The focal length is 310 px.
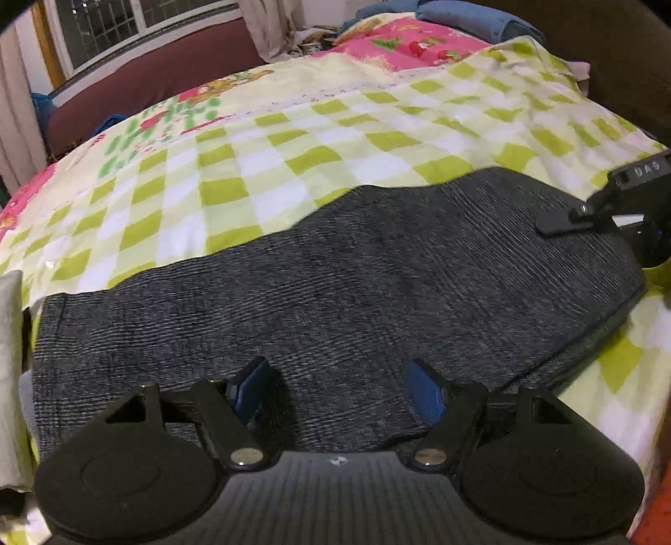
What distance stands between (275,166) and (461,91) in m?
0.42

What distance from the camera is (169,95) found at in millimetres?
1469

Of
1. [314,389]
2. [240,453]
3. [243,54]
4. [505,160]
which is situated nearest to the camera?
[240,453]

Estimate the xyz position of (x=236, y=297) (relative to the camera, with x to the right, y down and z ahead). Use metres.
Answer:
(-0.061, 0.003, 0.183)

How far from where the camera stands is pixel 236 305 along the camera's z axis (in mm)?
180

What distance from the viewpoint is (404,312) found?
174 mm

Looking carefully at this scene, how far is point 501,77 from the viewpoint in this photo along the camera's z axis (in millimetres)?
468

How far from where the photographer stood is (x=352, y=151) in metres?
0.34

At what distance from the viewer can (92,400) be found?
12.9cm

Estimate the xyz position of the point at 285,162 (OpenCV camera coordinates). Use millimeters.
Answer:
(-62, -154, 347)

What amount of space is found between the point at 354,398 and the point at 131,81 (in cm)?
222.2

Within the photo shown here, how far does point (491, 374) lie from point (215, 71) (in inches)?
84.08

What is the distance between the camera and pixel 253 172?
1.123 ft

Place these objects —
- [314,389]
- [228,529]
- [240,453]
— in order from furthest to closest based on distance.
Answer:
[314,389] > [240,453] > [228,529]

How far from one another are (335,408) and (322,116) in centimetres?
47.2

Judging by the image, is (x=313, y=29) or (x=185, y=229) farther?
(x=313, y=29)

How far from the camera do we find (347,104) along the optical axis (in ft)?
1.63

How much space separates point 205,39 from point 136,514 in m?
2.22

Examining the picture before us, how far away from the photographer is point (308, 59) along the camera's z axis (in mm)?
814

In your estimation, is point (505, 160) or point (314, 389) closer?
point (314, 389)

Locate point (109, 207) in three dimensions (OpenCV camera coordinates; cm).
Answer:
(-34.1, -12.6, 36.4)

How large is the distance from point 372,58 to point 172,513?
35.46 inches

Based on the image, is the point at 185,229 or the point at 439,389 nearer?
the point at 439,389
